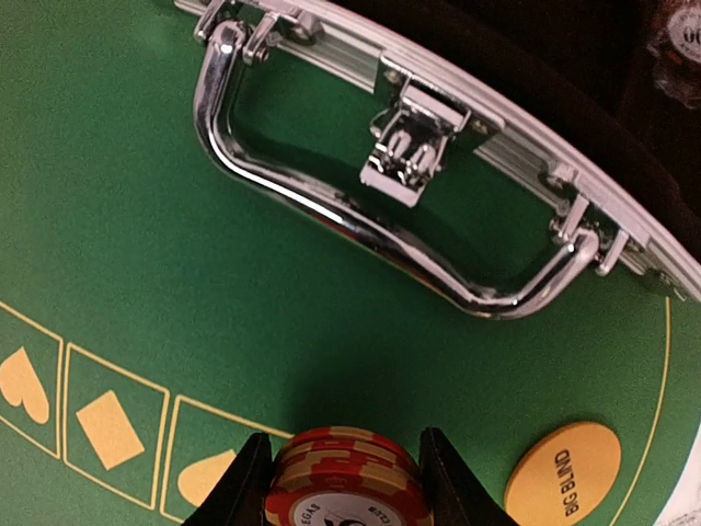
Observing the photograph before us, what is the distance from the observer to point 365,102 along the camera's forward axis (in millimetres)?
100

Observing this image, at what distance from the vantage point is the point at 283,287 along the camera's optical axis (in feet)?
0.340

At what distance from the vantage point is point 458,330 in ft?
0.339

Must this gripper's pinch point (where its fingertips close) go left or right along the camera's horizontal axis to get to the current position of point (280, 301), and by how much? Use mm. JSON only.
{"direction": "left", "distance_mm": 18}

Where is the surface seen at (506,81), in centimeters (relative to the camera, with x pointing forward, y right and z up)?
(6.6, 3.4, 3.6)

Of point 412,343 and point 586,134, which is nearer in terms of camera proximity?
point 586,134

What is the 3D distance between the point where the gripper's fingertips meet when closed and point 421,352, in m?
0.035

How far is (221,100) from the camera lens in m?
0.084

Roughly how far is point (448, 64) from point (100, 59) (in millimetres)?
115

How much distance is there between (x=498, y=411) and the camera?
0.105 meters

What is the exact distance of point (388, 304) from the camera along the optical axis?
0.339 ft

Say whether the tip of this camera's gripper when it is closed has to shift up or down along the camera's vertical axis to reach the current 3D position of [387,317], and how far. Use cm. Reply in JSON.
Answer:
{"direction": "up", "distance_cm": 3.6}

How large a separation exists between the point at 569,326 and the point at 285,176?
0.314ft

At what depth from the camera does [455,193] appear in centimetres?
10.1

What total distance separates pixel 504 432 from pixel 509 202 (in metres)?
0.072

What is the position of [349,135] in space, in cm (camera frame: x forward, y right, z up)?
(10.0, 0.2, 3.4)

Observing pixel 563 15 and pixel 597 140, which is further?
pixel 563 15

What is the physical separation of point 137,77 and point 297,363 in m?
0.104

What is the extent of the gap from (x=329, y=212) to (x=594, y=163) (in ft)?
0.212

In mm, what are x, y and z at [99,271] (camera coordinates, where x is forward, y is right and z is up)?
(104, -78, -3)

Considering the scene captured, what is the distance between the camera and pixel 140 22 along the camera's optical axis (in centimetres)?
10.0

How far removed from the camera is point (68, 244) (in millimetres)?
104

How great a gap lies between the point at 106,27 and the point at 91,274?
0.089 m

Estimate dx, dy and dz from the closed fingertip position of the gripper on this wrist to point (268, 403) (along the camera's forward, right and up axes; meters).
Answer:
(0.012, -0.023, 0.009)
